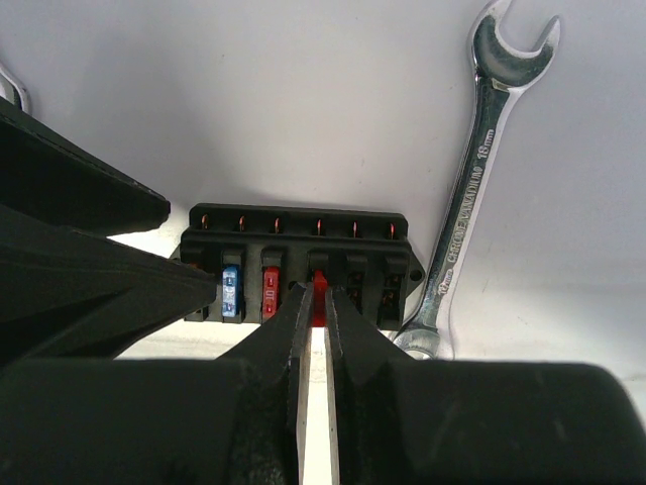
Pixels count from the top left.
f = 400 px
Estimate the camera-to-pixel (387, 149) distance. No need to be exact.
17 cm
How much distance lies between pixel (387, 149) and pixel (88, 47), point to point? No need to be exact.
13 cm
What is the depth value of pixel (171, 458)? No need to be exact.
3 cm
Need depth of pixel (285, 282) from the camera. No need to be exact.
16 cm
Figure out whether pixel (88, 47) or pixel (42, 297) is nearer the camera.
pixel (42, 297)
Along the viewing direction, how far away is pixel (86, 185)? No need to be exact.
14 cm
